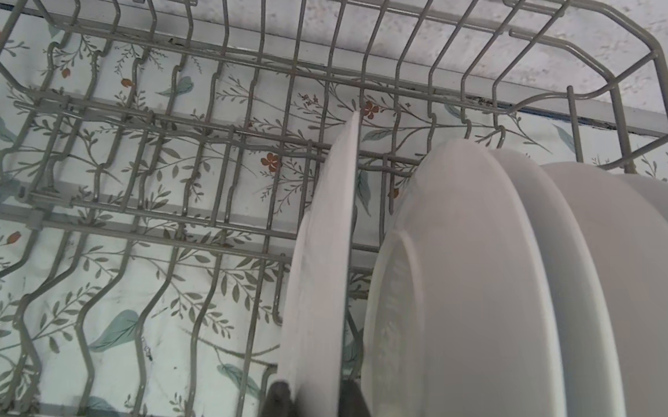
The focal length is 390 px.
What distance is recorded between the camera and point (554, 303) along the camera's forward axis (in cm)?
10.7

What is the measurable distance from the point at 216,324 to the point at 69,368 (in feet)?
0.274

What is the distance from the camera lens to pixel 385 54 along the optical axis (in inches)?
13.13

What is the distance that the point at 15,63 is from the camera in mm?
270

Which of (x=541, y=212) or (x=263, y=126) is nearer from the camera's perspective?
(x=541, y=212)

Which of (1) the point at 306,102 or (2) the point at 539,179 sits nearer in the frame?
(2) the point at 539,179

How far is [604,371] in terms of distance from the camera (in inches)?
3.87

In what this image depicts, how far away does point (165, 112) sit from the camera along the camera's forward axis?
0.915 feet

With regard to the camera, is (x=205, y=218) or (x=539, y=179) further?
(x=205, y=218)

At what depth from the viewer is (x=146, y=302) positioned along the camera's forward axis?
0.242m

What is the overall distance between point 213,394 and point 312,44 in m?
0.257

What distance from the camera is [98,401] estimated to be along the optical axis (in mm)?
223

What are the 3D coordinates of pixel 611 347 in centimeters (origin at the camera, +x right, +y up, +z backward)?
(6.7, -3.1, -10.0)

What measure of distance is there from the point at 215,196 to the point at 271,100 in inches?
3.37

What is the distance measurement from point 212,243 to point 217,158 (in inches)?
2.31

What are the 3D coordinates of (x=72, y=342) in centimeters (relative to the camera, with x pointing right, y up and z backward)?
(-15.5, -7.3, -22.8)

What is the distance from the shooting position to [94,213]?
25.1cm

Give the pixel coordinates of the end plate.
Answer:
(324, 259)
